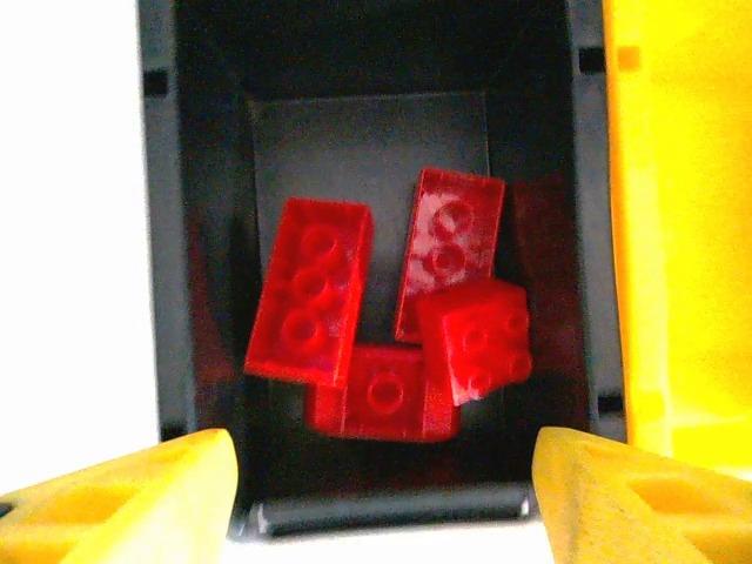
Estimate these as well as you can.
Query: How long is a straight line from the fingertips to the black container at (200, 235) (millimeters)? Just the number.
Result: 75
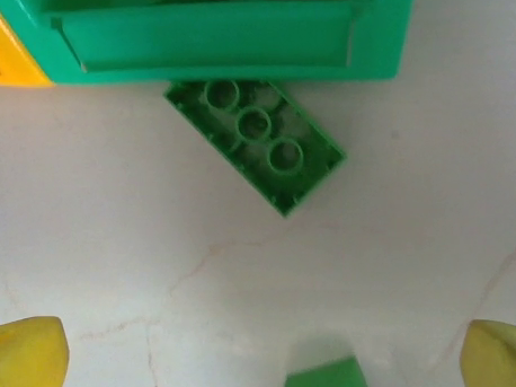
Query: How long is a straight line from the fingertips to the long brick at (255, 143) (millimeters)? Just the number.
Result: 84
